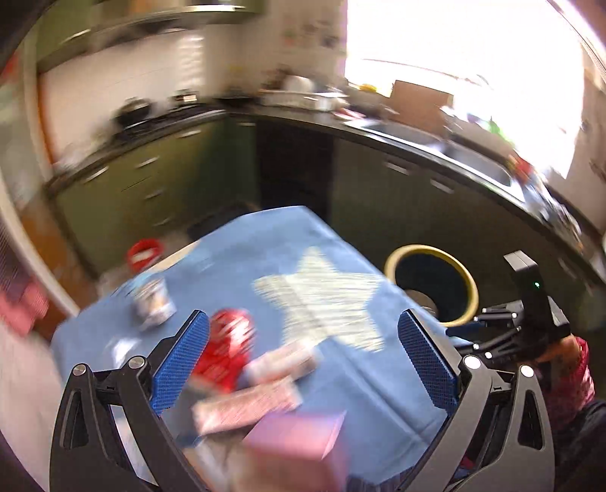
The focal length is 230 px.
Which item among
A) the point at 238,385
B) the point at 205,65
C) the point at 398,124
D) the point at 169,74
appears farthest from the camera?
the point at 205,65

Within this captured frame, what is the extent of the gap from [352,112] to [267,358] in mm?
1256

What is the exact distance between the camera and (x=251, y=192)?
1.664 m

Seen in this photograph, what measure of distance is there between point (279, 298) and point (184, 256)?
0.202m

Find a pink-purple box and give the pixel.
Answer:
[299, 446]

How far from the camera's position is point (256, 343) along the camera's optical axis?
31.7cm

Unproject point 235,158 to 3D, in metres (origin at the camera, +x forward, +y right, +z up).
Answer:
(1.569, -0.476, 0.671)

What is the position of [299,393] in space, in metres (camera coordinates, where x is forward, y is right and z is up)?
(0.264, -0.001, -0.189)

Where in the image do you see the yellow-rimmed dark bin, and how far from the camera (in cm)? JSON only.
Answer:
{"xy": [432, 284], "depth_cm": 55.6}

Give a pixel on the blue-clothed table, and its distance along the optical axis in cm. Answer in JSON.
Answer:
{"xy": [341, 385], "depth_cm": 27.2}

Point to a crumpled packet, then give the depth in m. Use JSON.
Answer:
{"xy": [153, 302], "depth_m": 0.320}

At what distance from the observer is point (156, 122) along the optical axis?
1233mm

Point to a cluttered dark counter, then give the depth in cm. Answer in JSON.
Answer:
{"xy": [372, 140], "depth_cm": 81.0}

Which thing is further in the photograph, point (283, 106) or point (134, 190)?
point (283, 106)

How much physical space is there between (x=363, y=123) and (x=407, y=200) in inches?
18.53

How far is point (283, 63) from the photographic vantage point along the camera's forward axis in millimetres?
1391

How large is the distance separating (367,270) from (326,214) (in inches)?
33.06

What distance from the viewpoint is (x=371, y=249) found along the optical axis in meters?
1.128

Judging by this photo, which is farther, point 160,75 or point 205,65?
point 205,65

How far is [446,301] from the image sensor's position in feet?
1.690

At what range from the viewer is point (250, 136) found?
1312 millimetres

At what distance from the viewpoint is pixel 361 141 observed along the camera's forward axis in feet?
2.790

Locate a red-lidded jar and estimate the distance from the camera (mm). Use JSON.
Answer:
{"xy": [146, 253], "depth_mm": 1171}
